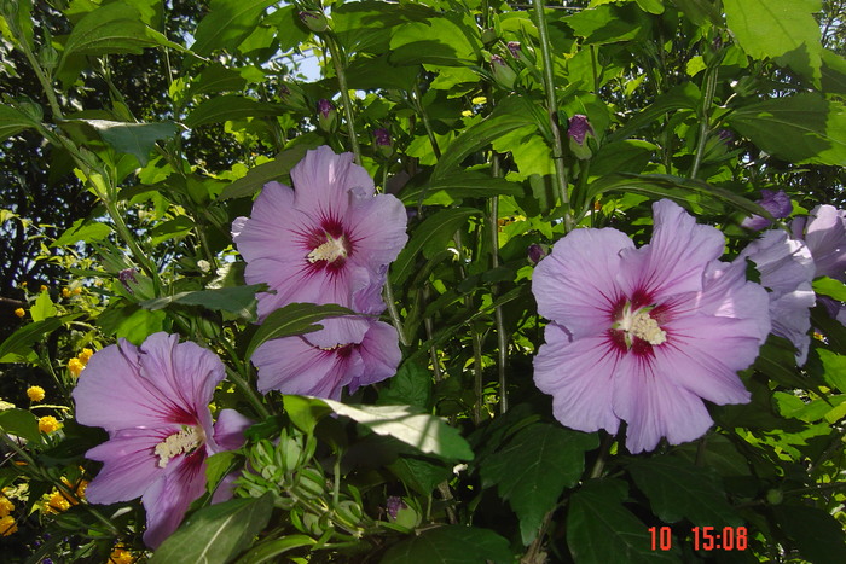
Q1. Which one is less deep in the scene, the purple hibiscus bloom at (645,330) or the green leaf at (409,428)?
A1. the green leaf

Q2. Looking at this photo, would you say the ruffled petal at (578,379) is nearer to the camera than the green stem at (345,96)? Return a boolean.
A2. true

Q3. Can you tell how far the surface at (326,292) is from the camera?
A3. roughly 0.432 meters

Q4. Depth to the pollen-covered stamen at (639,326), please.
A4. roughly 0.385 meters

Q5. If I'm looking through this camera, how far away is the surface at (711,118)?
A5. roughly 0.433 meters

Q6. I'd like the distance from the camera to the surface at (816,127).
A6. roughly 0.410 meters

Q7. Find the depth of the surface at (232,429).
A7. roughly 0.379 meters

